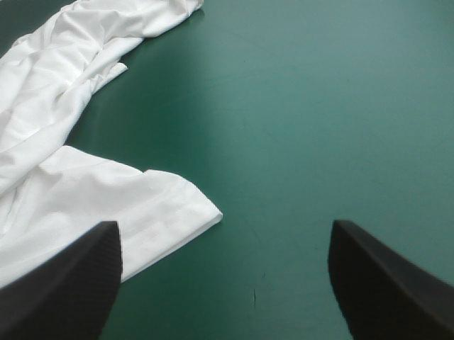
How far forward must the end effector still travel before its fingertips come level with the cloth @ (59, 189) (centimetres)? 14.9
need to line the fingers up with the cloth, which way, left or right? left
